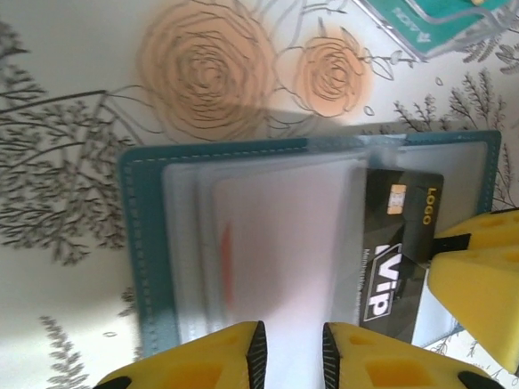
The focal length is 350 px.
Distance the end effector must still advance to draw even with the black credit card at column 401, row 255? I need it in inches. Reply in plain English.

Counting only the direction the gripper points, the black credit card at column 401, row 255 is ahead of the jaw tips by 1.8 in.

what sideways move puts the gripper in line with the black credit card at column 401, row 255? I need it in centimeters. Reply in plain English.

The arm's lateral step to align the jaws with the black credit card at column 401, row 255 is 4.3 cm right.

